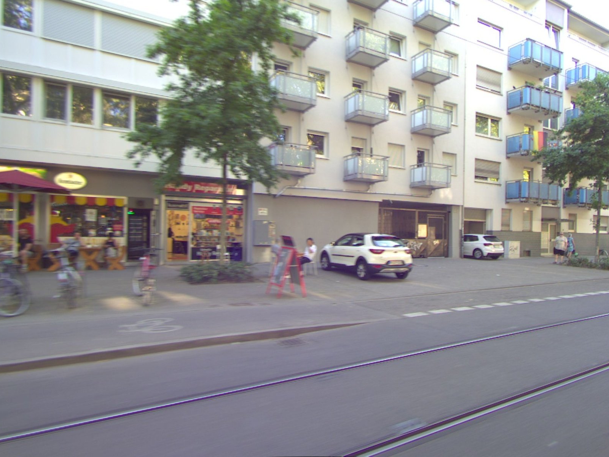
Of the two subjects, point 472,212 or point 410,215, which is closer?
point 472,212

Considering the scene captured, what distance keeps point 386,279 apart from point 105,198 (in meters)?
10.9

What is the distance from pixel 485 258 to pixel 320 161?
10640 mm

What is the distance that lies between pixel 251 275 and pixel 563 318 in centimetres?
782

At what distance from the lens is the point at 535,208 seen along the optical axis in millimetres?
25361

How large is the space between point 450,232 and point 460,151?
15.1 ft

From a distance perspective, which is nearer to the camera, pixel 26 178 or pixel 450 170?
pixel 26 178

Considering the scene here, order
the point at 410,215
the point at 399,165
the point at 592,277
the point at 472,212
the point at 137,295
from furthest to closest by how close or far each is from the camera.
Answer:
the point at 410,215 → the point at 472,212 → the point at 399,165 → the point at 592,277 → the point at 137,295

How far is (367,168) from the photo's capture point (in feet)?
56.2

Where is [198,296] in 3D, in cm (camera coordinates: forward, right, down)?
(803, -225, 139)

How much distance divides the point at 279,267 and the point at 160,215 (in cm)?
845

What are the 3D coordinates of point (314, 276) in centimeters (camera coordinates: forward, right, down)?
(1186, 31, 145)

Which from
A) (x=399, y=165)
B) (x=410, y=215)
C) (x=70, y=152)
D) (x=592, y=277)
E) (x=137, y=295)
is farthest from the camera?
(x=410, y=215)

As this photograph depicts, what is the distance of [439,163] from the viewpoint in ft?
68.2

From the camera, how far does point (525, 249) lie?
82.2 ft

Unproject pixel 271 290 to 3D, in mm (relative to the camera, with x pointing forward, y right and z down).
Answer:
(9118, -791, 1438)

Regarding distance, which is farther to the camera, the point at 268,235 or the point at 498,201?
the point at 498,201

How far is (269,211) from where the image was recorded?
54.2ft

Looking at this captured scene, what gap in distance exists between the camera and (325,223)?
1783cm

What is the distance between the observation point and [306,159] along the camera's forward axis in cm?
1579

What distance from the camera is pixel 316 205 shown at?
17559 mm

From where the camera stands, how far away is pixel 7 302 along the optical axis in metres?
7.03

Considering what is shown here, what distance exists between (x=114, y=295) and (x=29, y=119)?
835 cm
